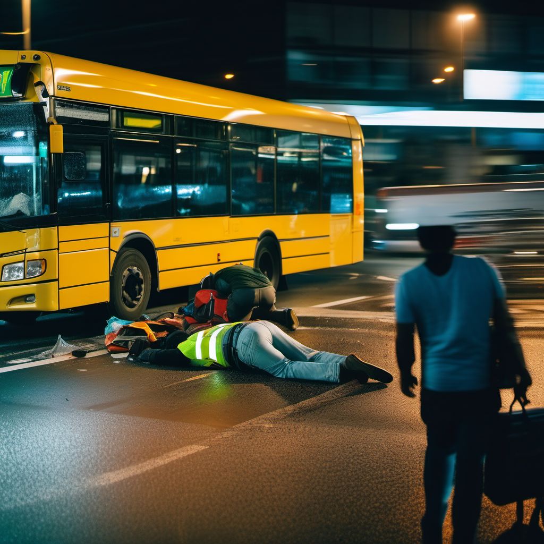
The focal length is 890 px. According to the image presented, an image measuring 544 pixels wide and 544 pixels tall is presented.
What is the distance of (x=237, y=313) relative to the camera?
30.9 ft

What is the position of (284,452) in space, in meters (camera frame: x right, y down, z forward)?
(0.08, 1.15, 5.61)

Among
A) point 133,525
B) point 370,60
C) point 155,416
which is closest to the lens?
point 133,525

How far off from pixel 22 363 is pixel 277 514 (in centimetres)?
505

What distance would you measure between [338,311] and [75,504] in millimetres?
8406

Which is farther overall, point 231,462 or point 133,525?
point 231,462

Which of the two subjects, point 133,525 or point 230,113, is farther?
point 230,113

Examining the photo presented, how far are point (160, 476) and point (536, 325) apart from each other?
7558 millimetres

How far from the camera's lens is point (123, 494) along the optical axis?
4.81 metres

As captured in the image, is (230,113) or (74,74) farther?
(230,113)

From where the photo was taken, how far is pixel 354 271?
65.7 feet

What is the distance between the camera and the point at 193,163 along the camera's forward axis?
1277 cm

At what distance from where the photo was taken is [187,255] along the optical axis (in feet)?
41.2

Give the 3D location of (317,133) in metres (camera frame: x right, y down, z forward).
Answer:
(0.84, -2.54, 16.20)

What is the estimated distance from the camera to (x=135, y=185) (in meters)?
11.5

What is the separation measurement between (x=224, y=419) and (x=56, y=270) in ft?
13.9

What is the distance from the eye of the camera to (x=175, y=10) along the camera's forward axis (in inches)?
1417

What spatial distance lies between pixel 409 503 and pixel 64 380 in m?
4.26

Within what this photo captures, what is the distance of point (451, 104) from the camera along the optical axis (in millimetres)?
35062

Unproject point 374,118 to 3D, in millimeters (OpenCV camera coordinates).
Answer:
(3675, -5527, 31828)

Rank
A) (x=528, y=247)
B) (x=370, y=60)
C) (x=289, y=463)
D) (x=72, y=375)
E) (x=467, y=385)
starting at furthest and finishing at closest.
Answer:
(x=370, y=60) → (x=528, y=247) → (x=72, y=375) → (x=289, y=463) → (x=467, y=385)

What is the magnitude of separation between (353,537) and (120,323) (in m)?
5.92

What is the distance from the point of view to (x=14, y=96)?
9.93 metres
